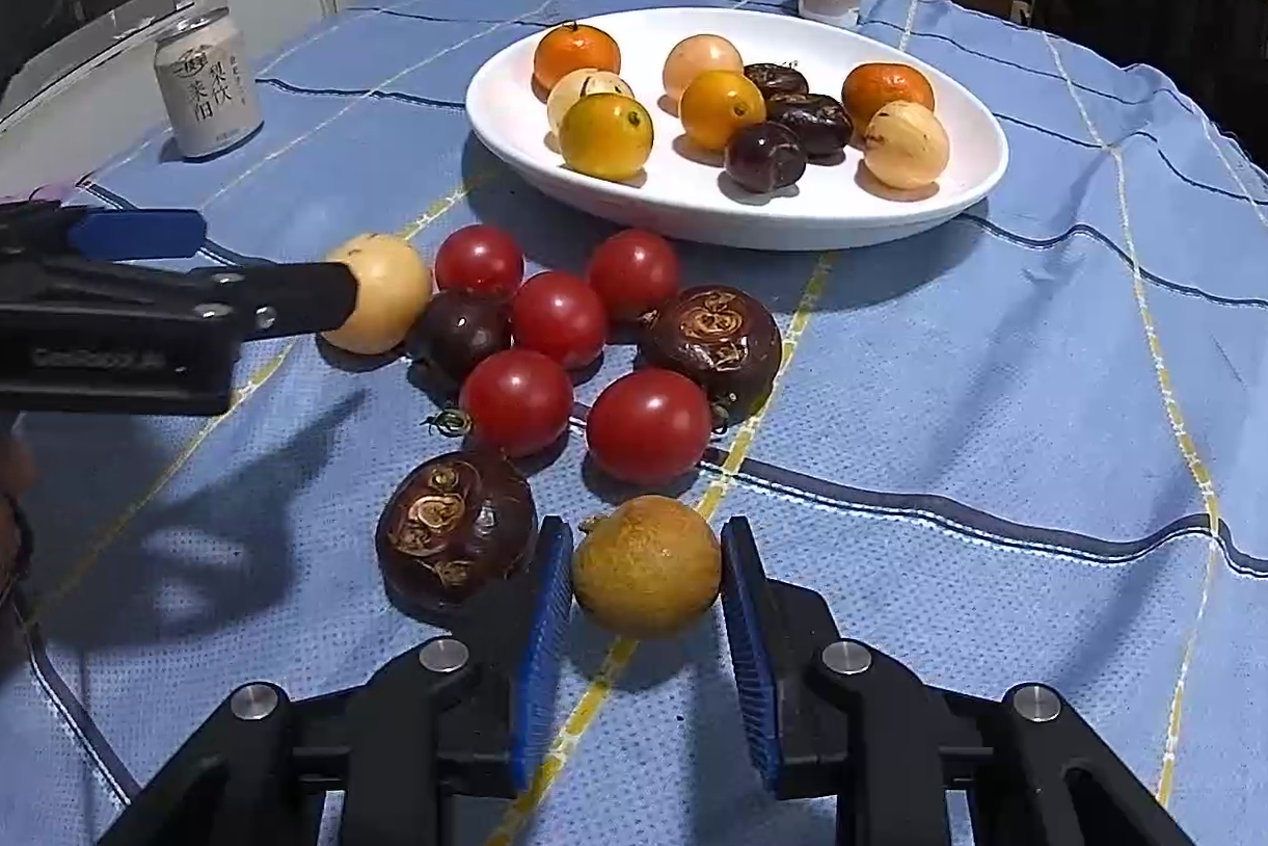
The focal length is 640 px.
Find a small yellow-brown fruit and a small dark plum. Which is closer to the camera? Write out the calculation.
Small yellow-brown fruit: at (647, 579), depth ~ 10.9 cm
Small dark plum: at (463, 329), depth ~ 18.0 cm
Depths: 10.9 < 18.0
Answer: small yellow-brown fruit
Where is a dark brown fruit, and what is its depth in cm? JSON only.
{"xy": [455, 530], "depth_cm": 13.4}
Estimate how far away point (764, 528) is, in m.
0.161
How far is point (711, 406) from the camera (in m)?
0.176
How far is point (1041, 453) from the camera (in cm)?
17.1
